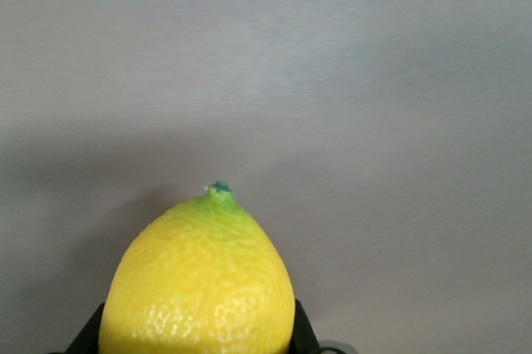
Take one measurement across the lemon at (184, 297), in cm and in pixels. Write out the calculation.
True size ~ 5.8 cm
Opposite edges: (107, 297), (294, 297)
Size in the image = 294 - 107 = 187 px
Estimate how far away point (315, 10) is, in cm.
18.1
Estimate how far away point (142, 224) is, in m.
0.187
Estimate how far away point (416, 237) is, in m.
0.203
